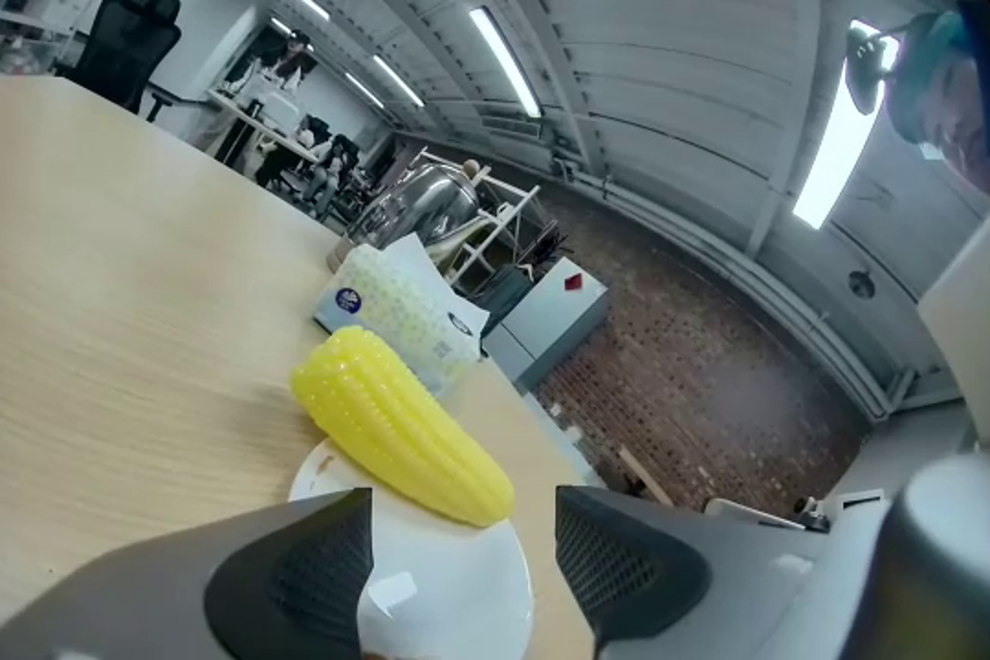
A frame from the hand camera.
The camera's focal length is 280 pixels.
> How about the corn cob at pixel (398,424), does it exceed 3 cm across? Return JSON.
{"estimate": true}
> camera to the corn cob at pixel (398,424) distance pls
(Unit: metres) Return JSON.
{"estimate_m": 0.118}
